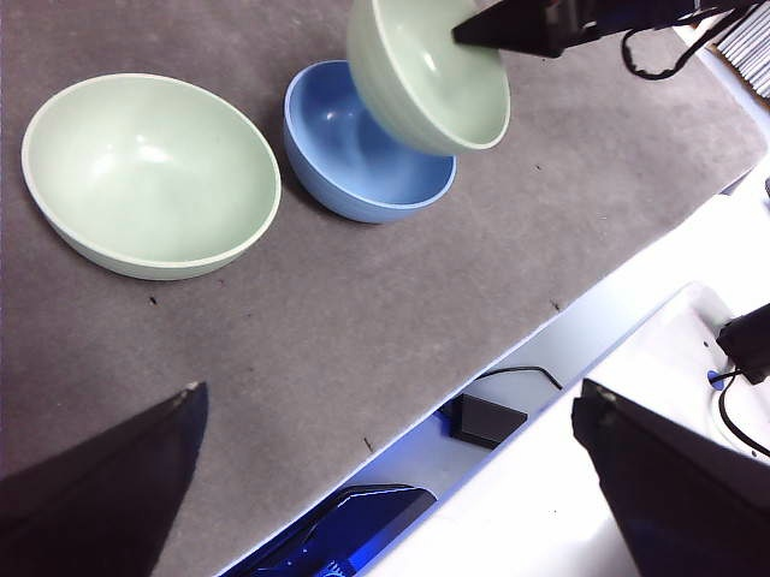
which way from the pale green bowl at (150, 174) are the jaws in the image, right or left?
right
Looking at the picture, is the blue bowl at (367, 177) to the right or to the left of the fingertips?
left
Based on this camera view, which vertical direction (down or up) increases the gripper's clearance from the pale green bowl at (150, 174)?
down
